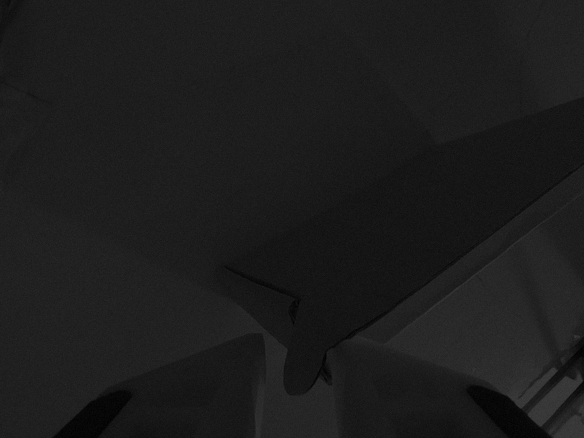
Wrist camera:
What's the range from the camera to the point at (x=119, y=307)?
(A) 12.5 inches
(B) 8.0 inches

B

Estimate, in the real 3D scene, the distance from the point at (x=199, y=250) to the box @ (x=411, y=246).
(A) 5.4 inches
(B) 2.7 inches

A

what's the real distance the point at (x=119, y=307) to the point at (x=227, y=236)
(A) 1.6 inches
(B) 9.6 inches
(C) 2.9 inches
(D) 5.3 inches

C

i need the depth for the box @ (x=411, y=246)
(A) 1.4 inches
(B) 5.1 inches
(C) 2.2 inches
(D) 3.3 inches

B

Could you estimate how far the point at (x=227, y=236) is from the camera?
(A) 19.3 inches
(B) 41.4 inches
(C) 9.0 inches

C

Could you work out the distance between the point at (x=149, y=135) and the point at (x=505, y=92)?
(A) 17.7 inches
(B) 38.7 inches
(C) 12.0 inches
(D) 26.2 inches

C

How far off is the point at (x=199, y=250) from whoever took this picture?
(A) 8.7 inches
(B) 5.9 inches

A

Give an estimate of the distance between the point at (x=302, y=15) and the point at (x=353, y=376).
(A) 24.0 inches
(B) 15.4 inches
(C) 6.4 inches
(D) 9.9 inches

D

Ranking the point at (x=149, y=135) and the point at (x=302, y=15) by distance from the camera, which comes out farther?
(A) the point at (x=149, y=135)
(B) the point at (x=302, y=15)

B

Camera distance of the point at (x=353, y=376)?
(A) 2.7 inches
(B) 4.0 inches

A

